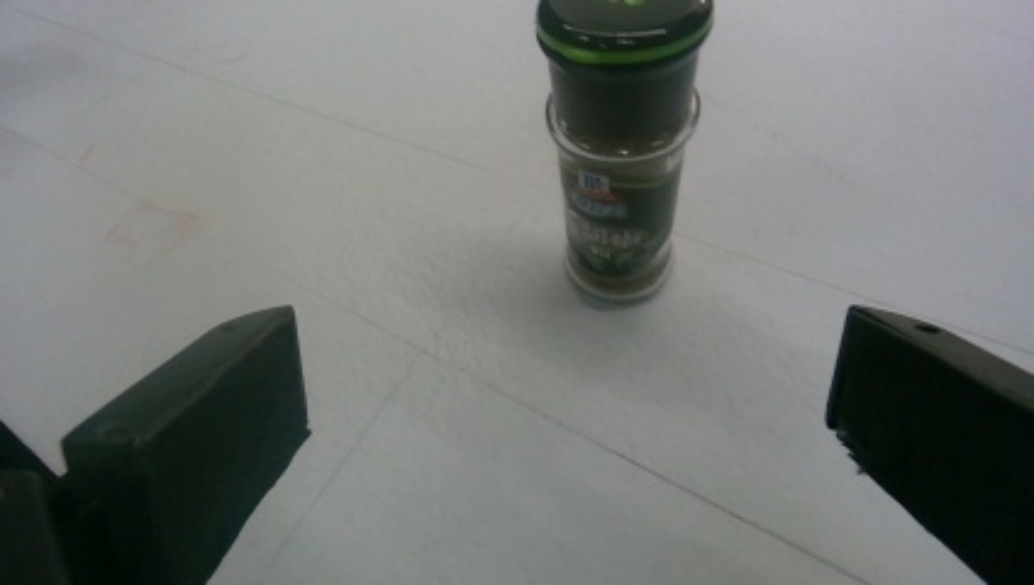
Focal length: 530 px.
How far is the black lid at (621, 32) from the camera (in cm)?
11.8
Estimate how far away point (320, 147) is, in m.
0.28
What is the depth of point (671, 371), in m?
0.19
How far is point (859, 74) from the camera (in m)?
0.26
